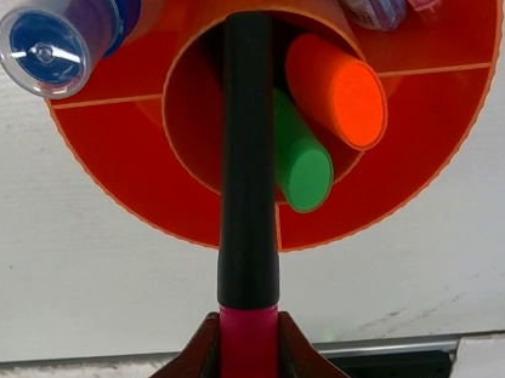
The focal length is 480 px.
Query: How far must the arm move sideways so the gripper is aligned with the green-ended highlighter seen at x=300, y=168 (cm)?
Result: right 1.4 cm
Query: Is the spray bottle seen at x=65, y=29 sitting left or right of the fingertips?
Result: left
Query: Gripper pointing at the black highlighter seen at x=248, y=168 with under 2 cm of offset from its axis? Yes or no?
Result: no
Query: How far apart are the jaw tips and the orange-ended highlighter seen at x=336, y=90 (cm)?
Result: 6.8 cm
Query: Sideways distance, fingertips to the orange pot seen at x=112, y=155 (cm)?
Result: left 5.5 cm
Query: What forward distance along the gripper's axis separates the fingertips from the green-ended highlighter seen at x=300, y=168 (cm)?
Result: 2.3 cm
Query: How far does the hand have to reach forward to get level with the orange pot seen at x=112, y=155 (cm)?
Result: 6.8 cm
